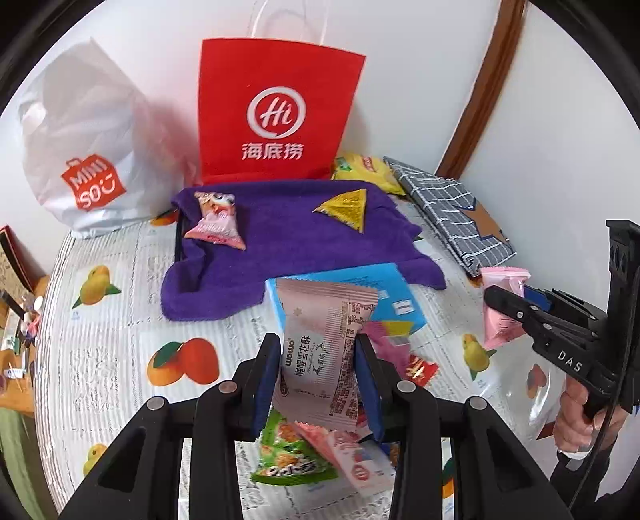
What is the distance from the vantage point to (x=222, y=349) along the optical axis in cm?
23.7

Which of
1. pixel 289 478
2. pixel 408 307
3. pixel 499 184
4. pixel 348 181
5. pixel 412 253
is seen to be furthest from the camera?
pixel 499 184

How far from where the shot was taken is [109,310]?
223 millimetres

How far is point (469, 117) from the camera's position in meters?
0.483

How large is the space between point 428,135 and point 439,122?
55mm

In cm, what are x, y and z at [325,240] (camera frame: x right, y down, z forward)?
(1.5, -5.6, 36.2)

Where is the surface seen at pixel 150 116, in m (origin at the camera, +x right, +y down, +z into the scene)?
(-0.232, -0.228, 0.231)

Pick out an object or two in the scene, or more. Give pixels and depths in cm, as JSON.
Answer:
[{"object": "pale pink snack packet", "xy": [320, 352], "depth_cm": 11.4}]

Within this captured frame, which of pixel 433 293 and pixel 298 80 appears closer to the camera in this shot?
pixel 298 80

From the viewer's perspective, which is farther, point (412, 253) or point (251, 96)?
point (412, 253)

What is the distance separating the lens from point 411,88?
0.411m

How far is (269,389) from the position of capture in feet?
0.290

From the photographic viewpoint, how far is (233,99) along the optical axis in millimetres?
253

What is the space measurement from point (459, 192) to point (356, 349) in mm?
638

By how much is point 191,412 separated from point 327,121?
388mm

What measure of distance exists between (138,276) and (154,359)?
0.388ft

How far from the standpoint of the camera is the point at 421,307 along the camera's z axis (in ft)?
1.067

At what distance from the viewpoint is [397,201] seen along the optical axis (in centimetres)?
49.1
